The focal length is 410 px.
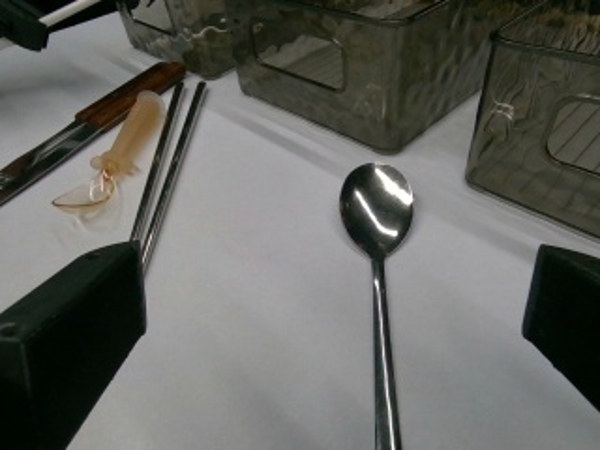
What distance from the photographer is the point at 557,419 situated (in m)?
0.13

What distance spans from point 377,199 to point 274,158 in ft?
0.27

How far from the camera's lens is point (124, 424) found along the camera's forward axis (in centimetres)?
14.6

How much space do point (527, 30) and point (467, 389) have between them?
167 mm

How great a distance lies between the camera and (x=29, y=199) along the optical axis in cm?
25.1

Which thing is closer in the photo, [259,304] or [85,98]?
[259,304]

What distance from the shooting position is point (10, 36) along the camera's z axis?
0.29 metres

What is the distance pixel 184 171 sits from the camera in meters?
0.25

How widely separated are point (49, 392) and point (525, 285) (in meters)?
0.17

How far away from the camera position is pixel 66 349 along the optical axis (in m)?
0.06

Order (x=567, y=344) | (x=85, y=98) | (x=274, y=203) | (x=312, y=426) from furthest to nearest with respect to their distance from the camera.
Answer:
(x=85, y=98)
(x=274, y=203)
(x=312, y=426)
(x=567, y=344)

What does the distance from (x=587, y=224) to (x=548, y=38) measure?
0.349ft

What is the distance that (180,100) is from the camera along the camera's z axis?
12.68 inches

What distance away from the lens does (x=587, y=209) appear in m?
0.18

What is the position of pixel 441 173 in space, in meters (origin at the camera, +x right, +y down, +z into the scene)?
(0.079, -0.029, 0.228)

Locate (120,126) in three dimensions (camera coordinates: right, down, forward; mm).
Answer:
(-136, -75, 305)

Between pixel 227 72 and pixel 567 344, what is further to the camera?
pixel 227 72

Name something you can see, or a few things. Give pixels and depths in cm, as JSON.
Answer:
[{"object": "spoon", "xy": [375, 212], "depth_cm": 19.8}]
